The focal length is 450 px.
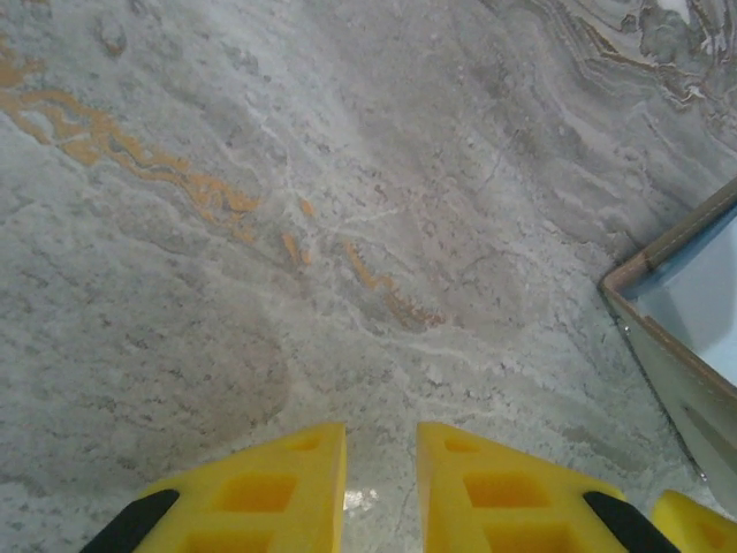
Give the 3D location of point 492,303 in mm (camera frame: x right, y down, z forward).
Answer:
(33, 7, 125)

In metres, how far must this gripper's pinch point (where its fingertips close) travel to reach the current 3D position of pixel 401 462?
0.02

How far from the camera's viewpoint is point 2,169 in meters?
0.07

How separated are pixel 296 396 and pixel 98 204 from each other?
0.176 feet

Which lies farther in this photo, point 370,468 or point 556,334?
point 556,334

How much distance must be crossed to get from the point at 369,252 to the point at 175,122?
0.05 m

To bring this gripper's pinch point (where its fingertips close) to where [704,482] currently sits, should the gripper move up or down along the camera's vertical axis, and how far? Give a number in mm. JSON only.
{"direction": "down", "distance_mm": 45}

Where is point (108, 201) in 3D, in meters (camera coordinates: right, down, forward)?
(-0.048, -0.014, 0.081)

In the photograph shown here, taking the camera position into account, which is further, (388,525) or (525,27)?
(525,27)

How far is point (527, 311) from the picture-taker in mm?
131

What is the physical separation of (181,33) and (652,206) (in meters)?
0.16

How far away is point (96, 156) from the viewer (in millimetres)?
81

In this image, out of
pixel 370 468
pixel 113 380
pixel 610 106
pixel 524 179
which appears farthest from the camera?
pixel 610 106

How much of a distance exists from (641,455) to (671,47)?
0.15 meters

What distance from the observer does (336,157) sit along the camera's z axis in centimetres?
10.3

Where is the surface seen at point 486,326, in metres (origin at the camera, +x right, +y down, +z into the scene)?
(0.031, 0.013, 0.124)

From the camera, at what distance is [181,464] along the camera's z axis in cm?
8.7

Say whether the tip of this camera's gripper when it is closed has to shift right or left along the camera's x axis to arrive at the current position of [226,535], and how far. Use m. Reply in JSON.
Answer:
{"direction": "left", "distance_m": 0.020}

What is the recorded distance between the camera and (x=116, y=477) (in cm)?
8.1

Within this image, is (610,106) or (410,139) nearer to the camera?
(410,139)

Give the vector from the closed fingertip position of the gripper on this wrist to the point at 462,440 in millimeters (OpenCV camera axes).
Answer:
(14, -6, -13)

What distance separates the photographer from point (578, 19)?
0.475 feet

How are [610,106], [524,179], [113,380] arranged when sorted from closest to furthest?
1. [113,380]
2. [524,179]
3. [610,106]

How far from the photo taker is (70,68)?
79 mm

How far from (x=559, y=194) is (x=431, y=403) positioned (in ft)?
0.25

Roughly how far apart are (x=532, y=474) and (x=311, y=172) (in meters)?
0.07

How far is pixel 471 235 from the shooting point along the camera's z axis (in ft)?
0.40
